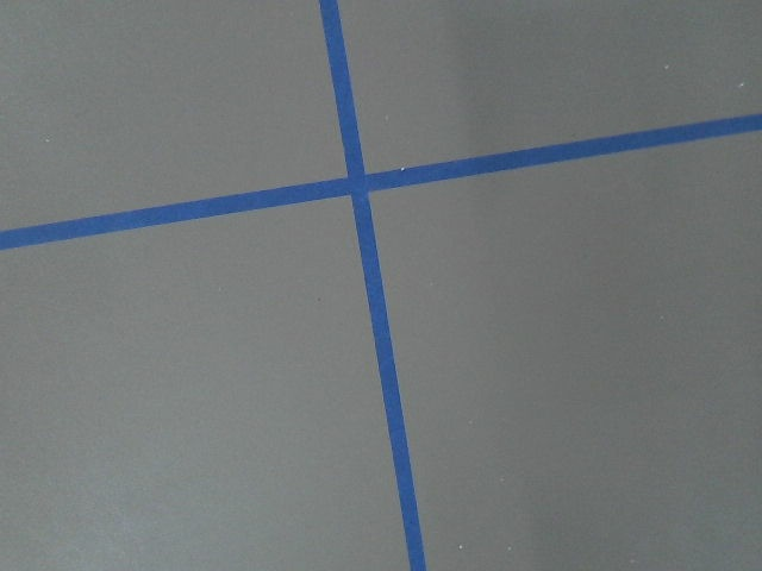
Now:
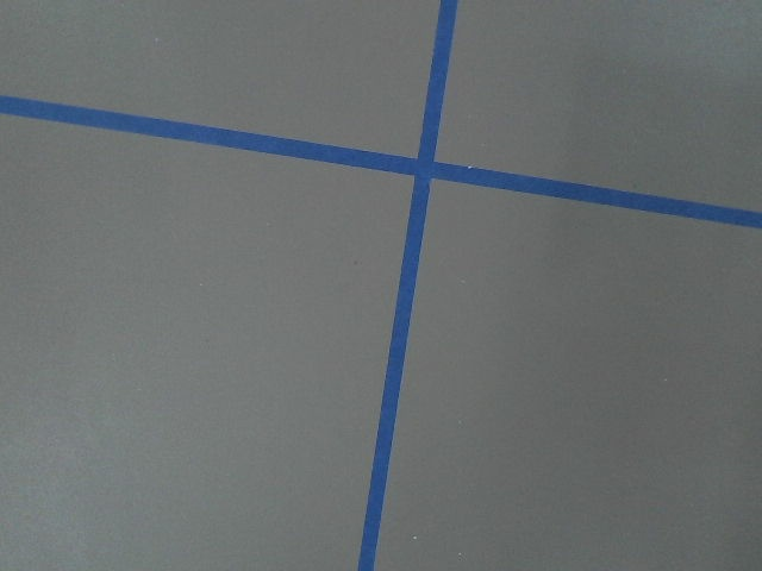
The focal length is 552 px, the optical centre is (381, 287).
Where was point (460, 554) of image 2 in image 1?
[512, 548]
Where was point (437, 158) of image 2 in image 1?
[368, 170]
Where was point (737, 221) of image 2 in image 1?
[687, 138]
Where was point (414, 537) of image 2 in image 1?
[463, 545]
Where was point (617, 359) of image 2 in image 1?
[608, 312]
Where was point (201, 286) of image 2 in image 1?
[174, 369]
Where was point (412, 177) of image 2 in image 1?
[349, 197]
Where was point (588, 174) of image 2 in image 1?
[524, 138]
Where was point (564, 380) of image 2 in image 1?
[563, 348]
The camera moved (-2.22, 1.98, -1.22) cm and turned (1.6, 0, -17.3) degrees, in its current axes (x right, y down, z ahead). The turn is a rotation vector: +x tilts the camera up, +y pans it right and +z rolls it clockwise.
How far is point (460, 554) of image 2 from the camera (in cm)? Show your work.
In image 1: (512, 548)
Lens distortion: small
Corrected for the turn = (512, 548) rotated by (-1.6, 0, 17.3) degrees = (427, 595)
Shift in y = 595 - 554 = 41 px
Pixels from centre = 595 - 287 = 308 px
Depth = (focal length * move down - pixels from centre * move ahead) / shift = (552 * 1.98 - 308 * (-1.22)) / 41 = (1092.96 - (-375.76)) / 41 = 1468.72 / 41 = 35.8 cm
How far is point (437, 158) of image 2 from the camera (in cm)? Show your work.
In image 1: (368, 170)
Lens distortion: small
Corrected for the turn = (368, 170) rotated by (-1.6, 0, 17.3) degrees = (401, 187)
Shift in x = 401 - 437 = -36 px
Pixels from centre = 401 - 381 = 20 px
Depth = (focal length * move right - pixels from centre * move ahead) / shift = (552 * (-2.22) - 20 * (-1.22)) / (-36) = (-1225.44 - (-24.4)) / (-36) = -1201.04 / (-36) = 33.4 cm
